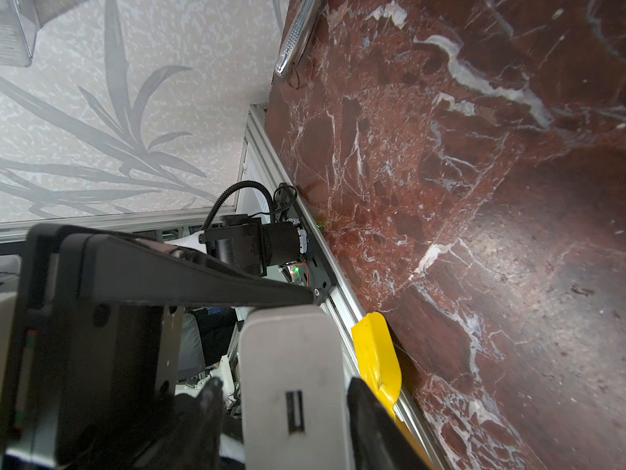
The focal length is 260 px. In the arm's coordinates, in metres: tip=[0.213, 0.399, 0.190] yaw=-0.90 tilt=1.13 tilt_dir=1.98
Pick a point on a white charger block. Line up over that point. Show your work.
White charger block: pixel (295, 423)
Going straight down, the gripper lands at: (536, 293)
Gap right in the image ≈ 0.017 m (measured parallel to the ground, though from here the point appears left of the landing spot)
Gap up in the image ≈ 0.004 m
Image right, in the arm's axes = (cos(yaw), sin(yaw)) = (cos(-0.90), sin(-0.90)) = (0.622, -0.783)
Image up, in the arm's axes = (-sin(yaw), cos(yaw)) = (0.783, 0.622)
Move = gap right × image right + gap up × image up = 0.017 × (0.622, -0.783) + 0.004 × (0.783, 0.622) = (0.014, -0.011) m
Target = tip + move = (0.213, 0.399) + (0.014, -0.011) = (0.227, 0.388) m
Distance to move = √(0.014² + (-0.011)²) = 0.018 m
Lined up before the move (within 0.02 m)? 0.018 < 0.02, so yes
